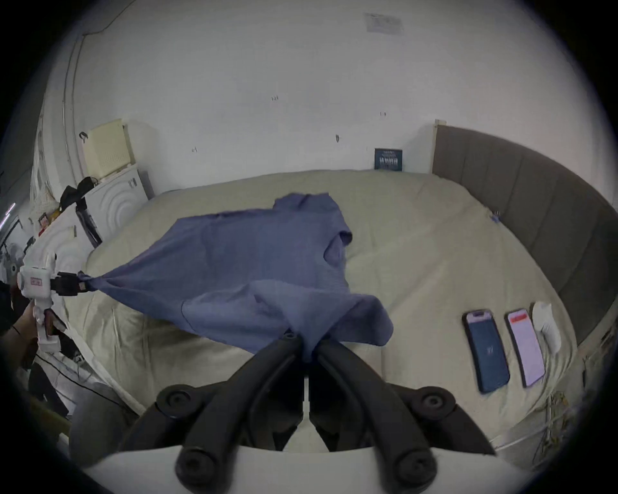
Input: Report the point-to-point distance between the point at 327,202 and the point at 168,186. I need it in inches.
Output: 57.3 inches
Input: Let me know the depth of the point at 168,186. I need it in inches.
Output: 46.8 inches
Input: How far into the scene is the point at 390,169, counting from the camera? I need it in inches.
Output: 39.1 inches
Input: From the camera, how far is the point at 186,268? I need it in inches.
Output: 14.1 inches
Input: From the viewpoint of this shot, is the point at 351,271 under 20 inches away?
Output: yes
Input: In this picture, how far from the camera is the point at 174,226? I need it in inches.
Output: 22.2 inches
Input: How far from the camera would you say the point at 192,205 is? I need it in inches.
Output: 29.6 inches
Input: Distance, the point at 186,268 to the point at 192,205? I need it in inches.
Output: 21.3 inches
